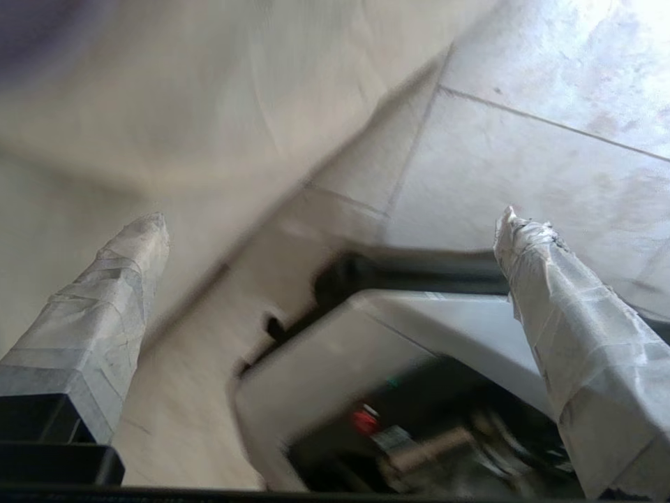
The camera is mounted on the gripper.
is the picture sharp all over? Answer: no, much of it is smeared by motion blur, while the wrapped fingers look fairly clear.
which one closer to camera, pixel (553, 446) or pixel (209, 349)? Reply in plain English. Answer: That would be pixel (553, 446).
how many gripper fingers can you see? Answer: two fingers
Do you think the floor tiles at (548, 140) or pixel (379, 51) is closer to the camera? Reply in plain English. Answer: Pixel (379, 51) is closer to the camera.
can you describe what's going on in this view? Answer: the camera is looking down at a pale tiled floor, with two gripper fingers wrapped in light tape reaching in from the sides. at the bottom there's a white and black piece of equipment with an open section showing some parts and a bit of red. a large, blurry cream-coloured surface fills the upper left, with a purplish patch in the corner.
